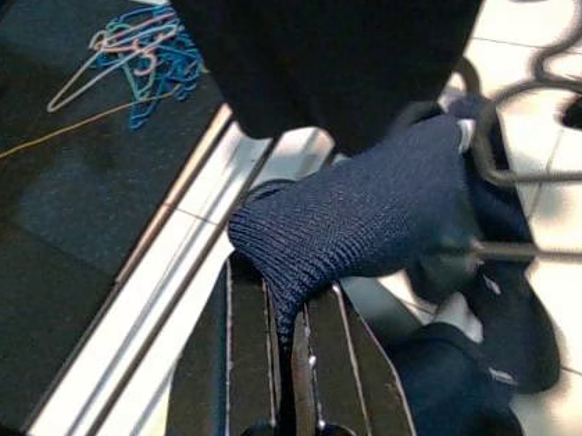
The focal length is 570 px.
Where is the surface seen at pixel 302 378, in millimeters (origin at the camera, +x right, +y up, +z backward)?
(1, -20, -73)

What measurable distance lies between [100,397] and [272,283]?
1001 millimetres

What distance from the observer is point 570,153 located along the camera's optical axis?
974mm

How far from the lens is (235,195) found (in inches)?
43.07

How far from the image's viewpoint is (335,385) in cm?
7.2

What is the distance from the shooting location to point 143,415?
0.95m

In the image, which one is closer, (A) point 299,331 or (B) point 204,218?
(A) point 299,331

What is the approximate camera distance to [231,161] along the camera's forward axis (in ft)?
3.72

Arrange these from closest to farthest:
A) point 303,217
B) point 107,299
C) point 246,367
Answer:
1. point 246,367
2. point 303,217
3. point 107,299

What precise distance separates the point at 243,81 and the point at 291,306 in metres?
0.66

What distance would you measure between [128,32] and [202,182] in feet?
1.69

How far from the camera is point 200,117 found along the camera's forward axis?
1.20 m

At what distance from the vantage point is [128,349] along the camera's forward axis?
1005 mm

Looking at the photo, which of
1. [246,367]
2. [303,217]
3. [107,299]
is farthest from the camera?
[107,299]

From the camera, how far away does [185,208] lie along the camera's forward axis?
111.0cm

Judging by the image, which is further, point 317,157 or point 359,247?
point 317,157

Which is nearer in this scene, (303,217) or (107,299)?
(303,217)

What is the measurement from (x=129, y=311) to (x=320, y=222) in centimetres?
100.8

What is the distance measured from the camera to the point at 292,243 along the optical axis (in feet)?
0.29

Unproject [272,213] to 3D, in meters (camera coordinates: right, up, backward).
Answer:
(-0.003, 0.001, -0.094)

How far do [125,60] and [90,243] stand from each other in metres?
0.47

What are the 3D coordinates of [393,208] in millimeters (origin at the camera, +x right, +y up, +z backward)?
(21, 2, -117)

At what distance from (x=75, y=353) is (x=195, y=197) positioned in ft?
1.21
